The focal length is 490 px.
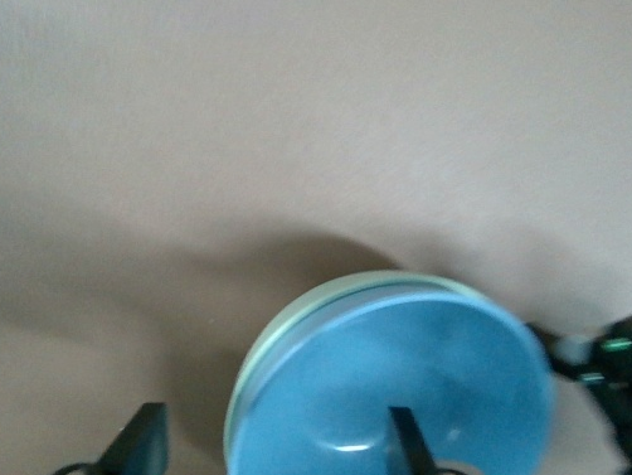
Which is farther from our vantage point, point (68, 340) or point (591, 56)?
point (591, 56)

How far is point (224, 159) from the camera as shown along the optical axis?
8.41 inches

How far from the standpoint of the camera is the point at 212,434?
0.24m

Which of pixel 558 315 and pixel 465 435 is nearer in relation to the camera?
pixel 465 435

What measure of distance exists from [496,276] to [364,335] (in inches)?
3.26

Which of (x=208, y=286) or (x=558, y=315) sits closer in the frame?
(x=208, y=286)

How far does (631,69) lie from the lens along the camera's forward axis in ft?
0.81

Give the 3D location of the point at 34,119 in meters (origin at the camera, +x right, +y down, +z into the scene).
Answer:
(-0.113, -0.047, 0.194)

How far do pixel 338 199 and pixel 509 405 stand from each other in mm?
117

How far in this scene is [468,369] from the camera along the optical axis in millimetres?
219

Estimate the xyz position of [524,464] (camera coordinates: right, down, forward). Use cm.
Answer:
(8.7, 9.4, 19.9)

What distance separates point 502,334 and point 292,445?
0.10 meters

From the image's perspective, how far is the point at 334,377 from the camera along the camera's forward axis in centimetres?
22.8

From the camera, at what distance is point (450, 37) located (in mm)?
224

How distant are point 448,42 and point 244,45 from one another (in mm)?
92

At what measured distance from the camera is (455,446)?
22.6 cm

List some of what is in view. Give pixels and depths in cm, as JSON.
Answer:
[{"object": "green bowl", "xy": [267, 339], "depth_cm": 17.2}]

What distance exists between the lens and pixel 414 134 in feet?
0.76
